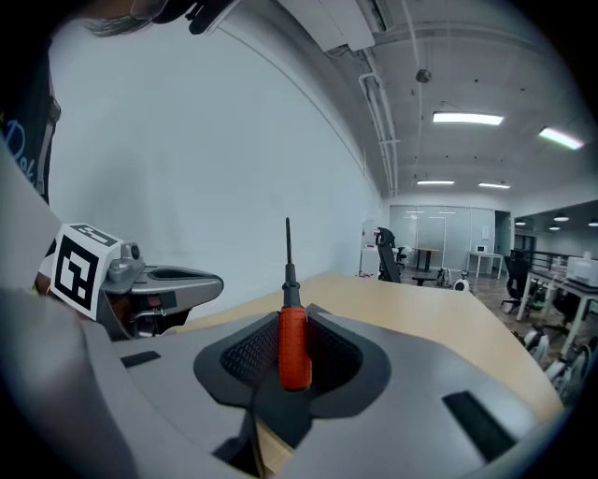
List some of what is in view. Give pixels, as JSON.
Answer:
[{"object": "red handle", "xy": [294, 347]}]

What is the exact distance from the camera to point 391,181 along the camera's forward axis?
126.47 inches

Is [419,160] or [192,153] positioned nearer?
[192,153]

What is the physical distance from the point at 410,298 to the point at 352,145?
6.377 ft

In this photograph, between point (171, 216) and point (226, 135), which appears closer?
point (171, 216)

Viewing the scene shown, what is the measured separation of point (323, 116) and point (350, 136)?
0.927m

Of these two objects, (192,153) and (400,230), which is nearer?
(192,153)

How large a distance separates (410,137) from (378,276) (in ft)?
10.810

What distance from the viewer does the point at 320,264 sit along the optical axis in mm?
1033

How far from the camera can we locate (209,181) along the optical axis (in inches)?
16.12

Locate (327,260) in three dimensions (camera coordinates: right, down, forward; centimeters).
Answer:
(24.5, 15.5, 113.5)

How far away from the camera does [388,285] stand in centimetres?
74.4

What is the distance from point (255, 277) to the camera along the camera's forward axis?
1.917 feet

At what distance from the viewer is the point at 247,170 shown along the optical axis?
1.700 feet

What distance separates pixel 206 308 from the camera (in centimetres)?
41.3

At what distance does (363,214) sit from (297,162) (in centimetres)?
171.4

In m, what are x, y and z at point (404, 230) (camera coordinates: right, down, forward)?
(3.431, -0.358, 3.912)

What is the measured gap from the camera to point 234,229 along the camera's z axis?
1.647 ft
